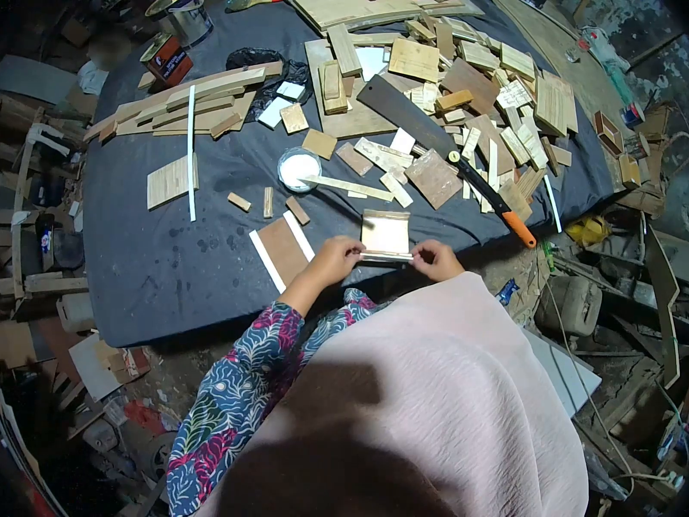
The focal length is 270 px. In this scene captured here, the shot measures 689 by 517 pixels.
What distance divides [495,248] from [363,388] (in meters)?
1.328

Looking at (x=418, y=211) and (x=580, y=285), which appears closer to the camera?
(x=418, y=211)

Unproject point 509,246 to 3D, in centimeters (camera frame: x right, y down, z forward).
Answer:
(91.0, -6.7, 126.1)

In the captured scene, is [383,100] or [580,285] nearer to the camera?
[383,100]

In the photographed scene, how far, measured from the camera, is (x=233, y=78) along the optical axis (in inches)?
20.69

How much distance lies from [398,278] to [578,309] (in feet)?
3.268

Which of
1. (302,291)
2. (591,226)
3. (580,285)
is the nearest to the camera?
(302,291)

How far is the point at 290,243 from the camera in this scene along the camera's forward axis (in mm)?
541

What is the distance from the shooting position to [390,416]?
192mm

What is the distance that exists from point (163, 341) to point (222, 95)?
1.417 m

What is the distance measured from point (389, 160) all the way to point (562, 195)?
0.537m

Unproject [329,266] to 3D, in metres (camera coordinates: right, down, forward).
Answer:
(-0.025, 0.013, 0.433)

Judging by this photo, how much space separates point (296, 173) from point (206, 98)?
361 mm

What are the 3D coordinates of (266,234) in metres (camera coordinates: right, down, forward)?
(-0.165, -0.051, 0.544)

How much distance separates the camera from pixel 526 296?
126.4 cm

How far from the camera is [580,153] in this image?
0.524 m

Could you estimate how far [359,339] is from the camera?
24.8cm

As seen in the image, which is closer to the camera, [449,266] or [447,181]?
[449,266]

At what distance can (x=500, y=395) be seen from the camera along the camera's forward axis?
0.586 ft

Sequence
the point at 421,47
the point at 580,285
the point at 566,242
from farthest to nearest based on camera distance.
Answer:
the point at 566,242
the point at 580,285
the point at 421,47

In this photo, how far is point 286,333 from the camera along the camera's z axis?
37.9 centimetres

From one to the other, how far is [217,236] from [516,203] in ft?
2.356

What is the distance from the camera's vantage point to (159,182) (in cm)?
55.0
